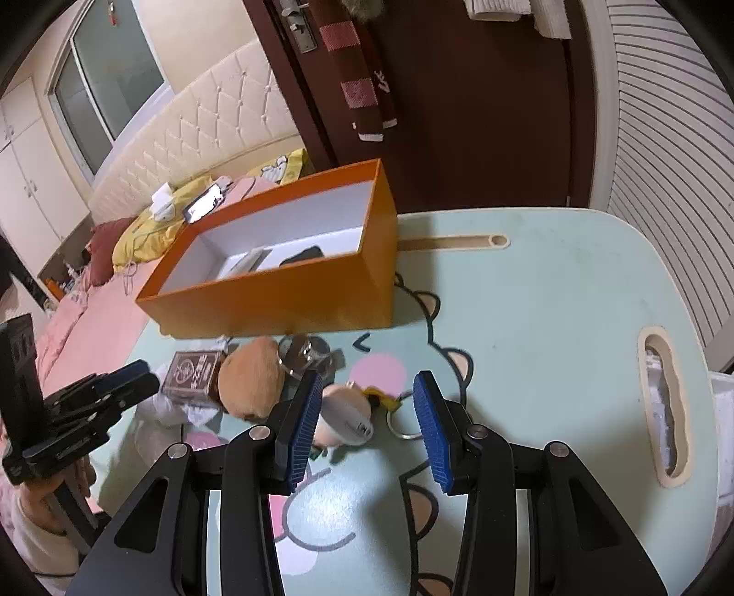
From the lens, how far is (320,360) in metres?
0.169

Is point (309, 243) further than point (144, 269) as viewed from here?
No

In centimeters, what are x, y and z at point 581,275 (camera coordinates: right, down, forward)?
(16.1, -2.3, 16.6)

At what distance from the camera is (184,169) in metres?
0.841

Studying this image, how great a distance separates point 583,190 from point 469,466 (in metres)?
0.822

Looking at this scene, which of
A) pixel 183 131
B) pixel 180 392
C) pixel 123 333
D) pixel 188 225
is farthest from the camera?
pixel 183 131

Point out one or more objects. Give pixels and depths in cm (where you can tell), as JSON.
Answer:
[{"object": "clear stand", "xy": [305, 360]}, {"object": "little doll", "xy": [344, 420], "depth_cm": 12.8}, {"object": "white tube", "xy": [246, 264], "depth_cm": 27.3}, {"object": "ring", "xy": [404, 427]}, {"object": "tan plush", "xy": [250, 378], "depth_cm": 16.0}, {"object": "dark pouch", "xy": [303, 253]}]

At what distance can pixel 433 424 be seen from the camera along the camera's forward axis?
3.19 inches

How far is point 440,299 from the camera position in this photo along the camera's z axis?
0.193m

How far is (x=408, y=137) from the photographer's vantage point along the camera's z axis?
0.629 meters

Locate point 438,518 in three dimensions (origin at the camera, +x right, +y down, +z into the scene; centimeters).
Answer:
(3.5, 10.1, 10.4)

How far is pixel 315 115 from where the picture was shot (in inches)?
24.83

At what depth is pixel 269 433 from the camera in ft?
0.239

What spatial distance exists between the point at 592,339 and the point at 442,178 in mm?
677

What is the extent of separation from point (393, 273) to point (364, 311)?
1.84 inches

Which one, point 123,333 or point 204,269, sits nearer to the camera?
point 204,269

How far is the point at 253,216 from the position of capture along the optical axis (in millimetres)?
271

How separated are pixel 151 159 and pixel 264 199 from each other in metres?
1.092
